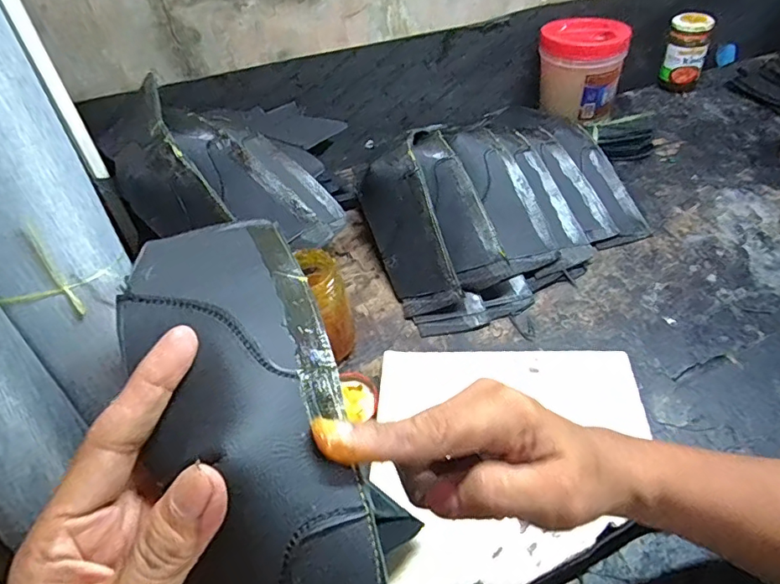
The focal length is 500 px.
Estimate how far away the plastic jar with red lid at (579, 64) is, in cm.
74.2
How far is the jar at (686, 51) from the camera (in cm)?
81.3
